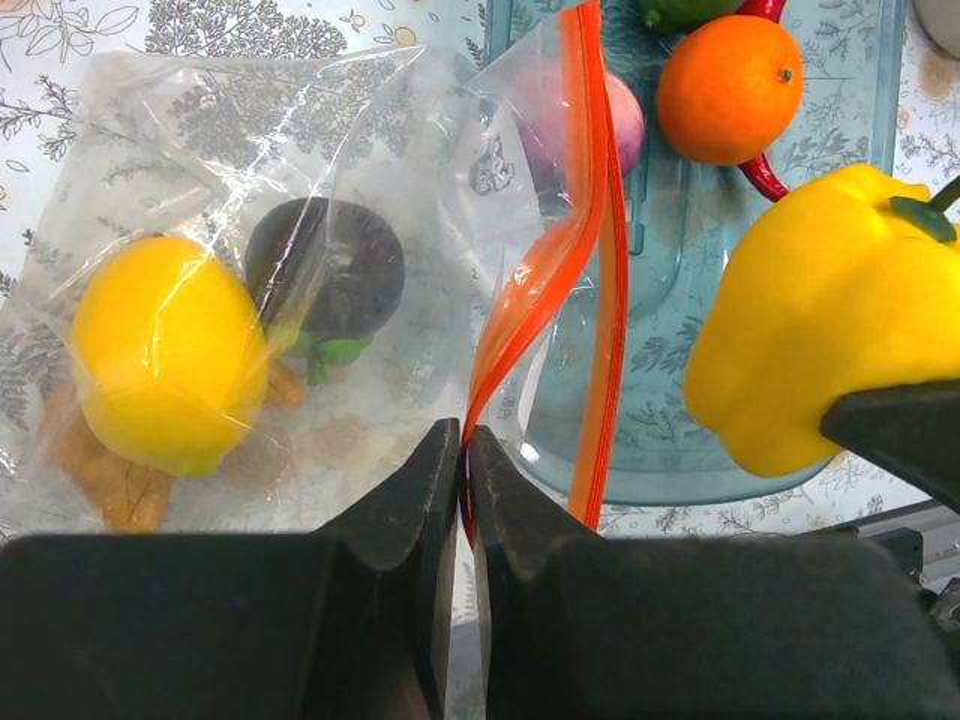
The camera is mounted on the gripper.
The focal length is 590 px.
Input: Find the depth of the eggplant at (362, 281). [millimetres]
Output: 270
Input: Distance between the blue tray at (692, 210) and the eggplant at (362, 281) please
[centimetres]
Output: 23.0
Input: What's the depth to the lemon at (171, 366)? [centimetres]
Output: 20.0
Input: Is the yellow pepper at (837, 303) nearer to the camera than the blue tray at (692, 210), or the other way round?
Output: yellow pepper
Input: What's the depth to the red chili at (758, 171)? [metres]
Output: 0.364
